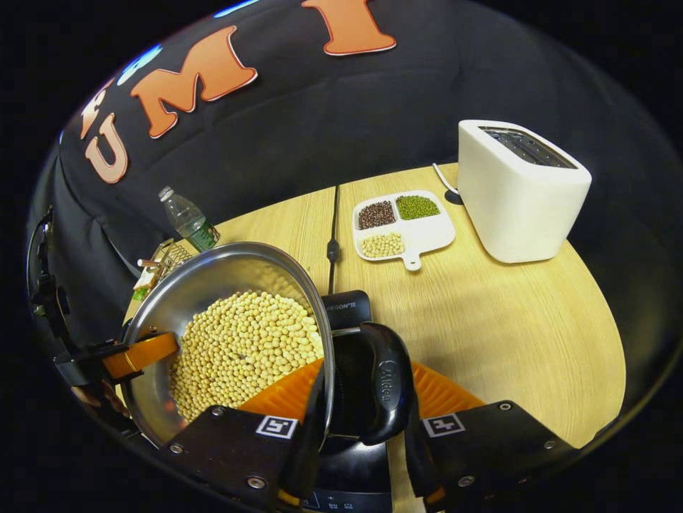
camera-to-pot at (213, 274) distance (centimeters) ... 21.2
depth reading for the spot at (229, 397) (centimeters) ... 14.4
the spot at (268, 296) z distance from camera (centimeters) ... 21.0
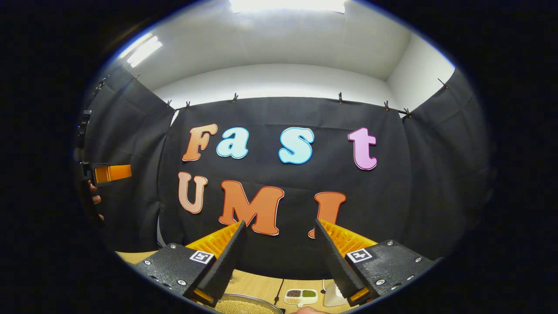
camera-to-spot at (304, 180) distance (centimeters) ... 64.6
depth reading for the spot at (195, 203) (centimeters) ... 66.3
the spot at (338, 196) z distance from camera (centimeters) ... 60.6
